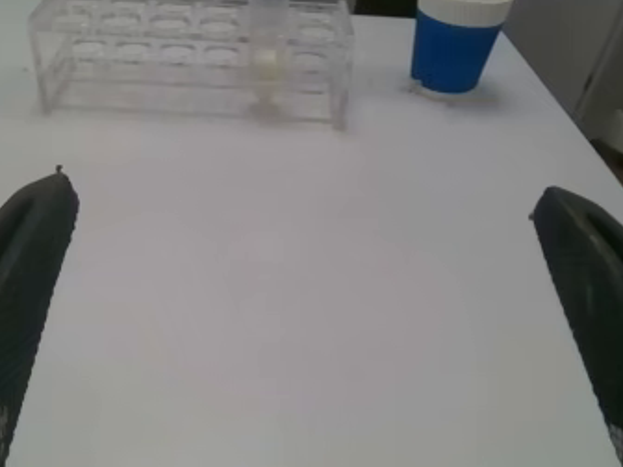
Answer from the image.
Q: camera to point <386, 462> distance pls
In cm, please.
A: 27.2 centimetres
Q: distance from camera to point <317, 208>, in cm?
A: 39.8 centimetres
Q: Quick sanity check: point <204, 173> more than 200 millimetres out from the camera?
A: Yes
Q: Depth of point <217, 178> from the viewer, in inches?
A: 16.2 inches
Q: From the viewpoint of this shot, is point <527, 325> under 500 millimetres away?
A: Yes
